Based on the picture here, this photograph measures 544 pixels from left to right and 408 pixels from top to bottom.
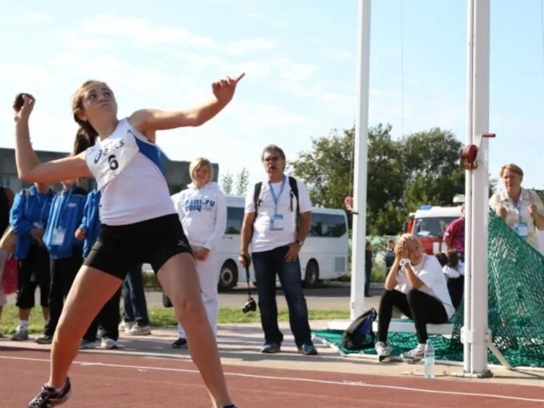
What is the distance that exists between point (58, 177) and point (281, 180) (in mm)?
5491

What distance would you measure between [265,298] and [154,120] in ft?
19.3

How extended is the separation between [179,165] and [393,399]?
2826 cm

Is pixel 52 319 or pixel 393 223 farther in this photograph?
pixel 393 223

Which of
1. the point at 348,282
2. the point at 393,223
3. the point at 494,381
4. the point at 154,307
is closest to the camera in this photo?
the point at 494,381

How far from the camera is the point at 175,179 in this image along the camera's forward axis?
35.6 m

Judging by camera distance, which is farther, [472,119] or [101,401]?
[472,119]

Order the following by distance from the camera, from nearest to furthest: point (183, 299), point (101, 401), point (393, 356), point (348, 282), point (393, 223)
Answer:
point (183, 299), point (101, 401), point (393, 356), point (348, 282), point (393, 223)

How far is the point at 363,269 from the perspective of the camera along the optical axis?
1366cm

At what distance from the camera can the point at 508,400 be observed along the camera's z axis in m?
7.66

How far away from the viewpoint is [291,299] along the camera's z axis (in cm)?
1145

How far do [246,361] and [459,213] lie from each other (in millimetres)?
23447

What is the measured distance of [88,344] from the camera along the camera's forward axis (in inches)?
478

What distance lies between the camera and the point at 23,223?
1282 centimetres

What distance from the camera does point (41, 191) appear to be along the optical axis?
1314cm

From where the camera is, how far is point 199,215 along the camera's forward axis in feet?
38.4

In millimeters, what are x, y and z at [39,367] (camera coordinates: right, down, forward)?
(-2069, 1456, 9760)

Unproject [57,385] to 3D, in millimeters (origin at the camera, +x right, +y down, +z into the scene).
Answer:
(-1256, 1065, 6414)

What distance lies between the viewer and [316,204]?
7574cm

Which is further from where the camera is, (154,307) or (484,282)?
(154,307)

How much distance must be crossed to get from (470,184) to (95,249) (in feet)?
13.4

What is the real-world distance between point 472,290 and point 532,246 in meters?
1.47

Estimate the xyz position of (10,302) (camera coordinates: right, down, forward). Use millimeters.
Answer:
(-5397, 2030, 22622)
